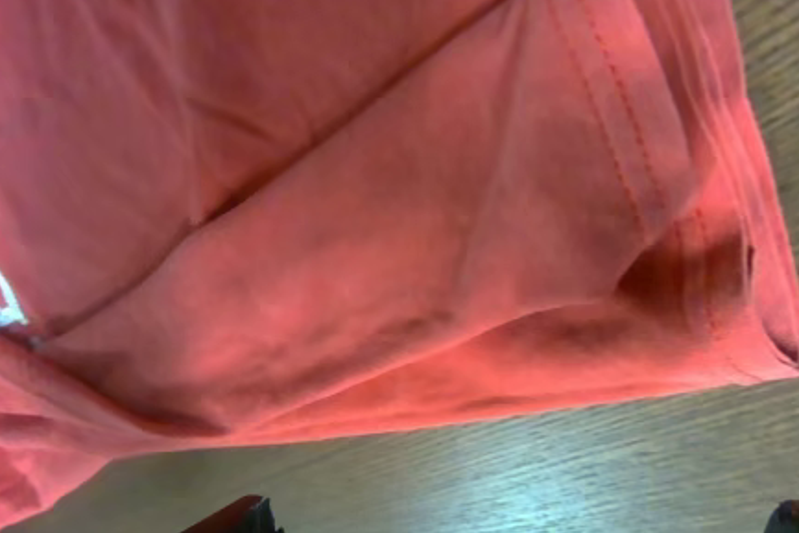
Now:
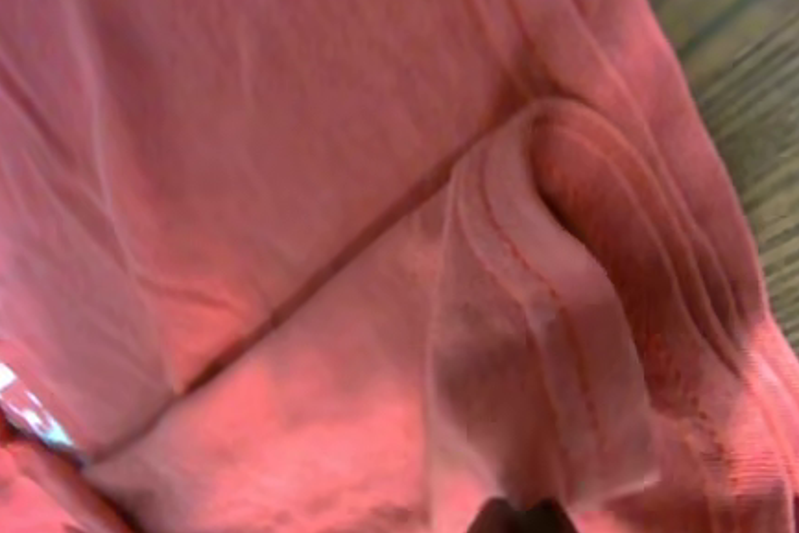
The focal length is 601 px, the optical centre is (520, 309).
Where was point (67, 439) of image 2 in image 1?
[22, 317]
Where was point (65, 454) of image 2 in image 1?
[14, 336]
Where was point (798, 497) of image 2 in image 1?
[751, 249]
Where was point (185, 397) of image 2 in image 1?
[203, 228]
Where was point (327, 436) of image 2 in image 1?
[344, 255]
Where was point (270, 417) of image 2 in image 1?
[289, 241]
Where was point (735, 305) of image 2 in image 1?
[719, 93]
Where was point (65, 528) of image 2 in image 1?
out of view
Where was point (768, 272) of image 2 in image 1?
[745, 69]
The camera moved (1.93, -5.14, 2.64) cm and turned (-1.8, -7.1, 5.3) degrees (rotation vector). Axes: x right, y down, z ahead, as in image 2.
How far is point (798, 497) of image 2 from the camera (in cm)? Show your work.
In image 1: (751, 249)
Lens distortion: small
Without the rotation = (751, 249) rotated by (1.8, 7.1, -5.3) degrees = (834, 200)
Parallax in y = 200 - 497 = -297 px
Pixels from centre = 200 - 309 = -109 px
Depth = (focal length · move down - pixels from centre · move ahead) / parallax = (601 · (-5.14) - (-109) · 2.64) / (-297) = (-3089.14 - (-287.76)) / (-297) = -2801.38 / (-297) = 9.4 cm
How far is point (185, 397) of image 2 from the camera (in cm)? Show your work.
In image 1: (203, 228)
Lens distortion: small
Without the rotation = (203, 228) rotated by (1.8, 7.1, -5.3) degrees = (285, 239)
Parallax in y = 239 - 397 = -158 px
Pixels from centre = 239 - 309 = -70 px
Depth = (focal length · move down - pixels from centre · move ahead) / parallax = (601 · (-5.14) - (-70) · 2.64) / (-158) = (-3089.14 - (-184.8)) / (-158) = -2904.34 / (-158) = 18.4 cm
